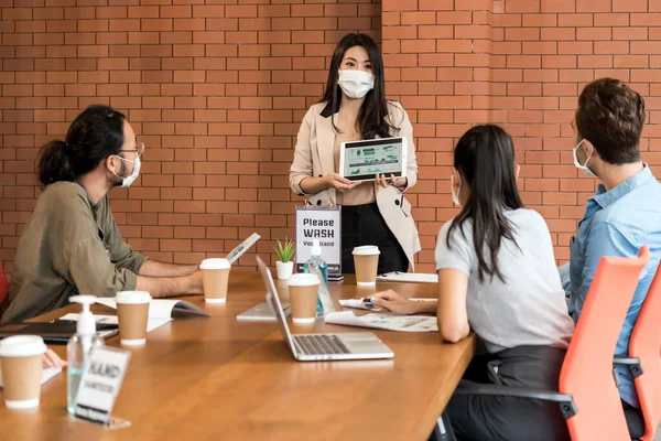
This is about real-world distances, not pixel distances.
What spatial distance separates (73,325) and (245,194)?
331 cm

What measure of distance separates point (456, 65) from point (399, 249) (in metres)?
1.67

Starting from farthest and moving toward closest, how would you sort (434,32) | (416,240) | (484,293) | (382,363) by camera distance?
(434,32)
(416,240)
(484,293)
(382,363)

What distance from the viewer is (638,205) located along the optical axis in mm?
2783

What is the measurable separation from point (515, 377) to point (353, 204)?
1.75 meters

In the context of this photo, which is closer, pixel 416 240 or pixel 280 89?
pixel 416 240

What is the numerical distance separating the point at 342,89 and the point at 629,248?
1898mm

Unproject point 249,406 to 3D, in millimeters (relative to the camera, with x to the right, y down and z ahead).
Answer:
(-157, 359, 1738)

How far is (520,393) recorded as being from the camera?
7.17 ft

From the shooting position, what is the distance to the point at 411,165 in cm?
419

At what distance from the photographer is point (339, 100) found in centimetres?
433

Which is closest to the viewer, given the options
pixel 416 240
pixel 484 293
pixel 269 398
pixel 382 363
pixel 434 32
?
pixel 269 398

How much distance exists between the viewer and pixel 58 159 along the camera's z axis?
3.24 m

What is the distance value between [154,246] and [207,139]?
2.58 ft

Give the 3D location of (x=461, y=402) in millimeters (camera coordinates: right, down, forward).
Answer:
(357, 498, 2455)

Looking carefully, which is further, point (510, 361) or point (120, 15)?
point (120, 15)

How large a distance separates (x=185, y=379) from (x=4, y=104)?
4508 millimetres

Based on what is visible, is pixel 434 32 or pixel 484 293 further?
pixel 434 32

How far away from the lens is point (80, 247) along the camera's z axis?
300 cm

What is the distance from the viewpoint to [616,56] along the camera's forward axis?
544cm

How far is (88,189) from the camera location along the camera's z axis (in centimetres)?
335

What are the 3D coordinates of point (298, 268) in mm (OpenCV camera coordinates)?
(-128, 188, 3527)

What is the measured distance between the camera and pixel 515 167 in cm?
265
